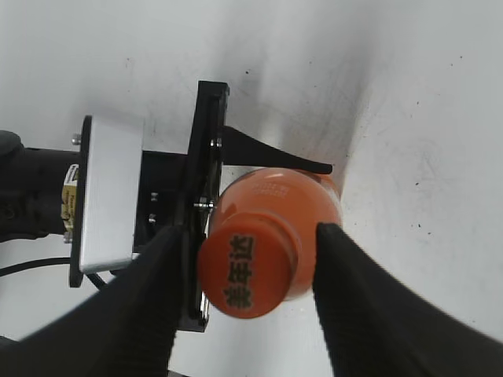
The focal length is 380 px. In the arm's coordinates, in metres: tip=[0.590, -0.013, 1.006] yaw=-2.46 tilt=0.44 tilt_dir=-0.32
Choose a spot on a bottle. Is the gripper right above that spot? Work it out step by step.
Bottle: at (257, 254)
Going straight down, the gripper lands at: (249, 255)
Offset right in the picture ≈ 0.004 m
Offset up in the picture ≈ 0.002 m
Picture right, in the arm's axes = (cos(yaw), sin(yaw)) = (cos(-2.46), sin(-2.46)) = (-0.777, -0.630)
Picture up, in the arm's axes = (-sin(yaw), cos(yaw)) = (0.630, -0.777)
Move = offset right * picture right + offset up * picture up = 0.004 * (-0.777, -0.630) + 0.002 * (0.630, -0.777) = (-0.002, -0.004) m
Target = tip + move = (0.590, -0.013) + (-0.002, -0.004) = (0.588, -0.017) m
Length of the move = sqrt((-0.002)^2 + (-0.004)^2) = 0.004 m
Lined up (within 0.02 m)? 0.004 < 0.02, so yes
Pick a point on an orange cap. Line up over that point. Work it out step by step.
Orange cap: at (245, 265)
Going straight down, the gripper lands at: (249, 255)
Offset right in the picture ≈ 0.001 m
Offset up in the picture ≈ -0.001 m
Picture right, in the arm's axes = (cos(yaw), sin(yaw)) = (cos(-2.46), sin(-2.46)) = (-0.777, -0.630)
Picture up, in the arm's axes = (-sin(yaw), cos(yaw)) = (0.630, -0.777)
Move = offset right * picture right + offset up * picture up = 0.001 * (-0.777, -0.630) + (-0.001) * (0.630, -0.777) = (-0.001, 0.000) m
Target = tip + move = (0.590, -0.013) + (-0.001, 0.000) = (0.589, -0.013) m
Length of the move = sqrt((-0.001)^2 + 0.000^2) = 0.001 m
Lined up before the move (within 0.02 m)? 0.001 < 0.02, so yes
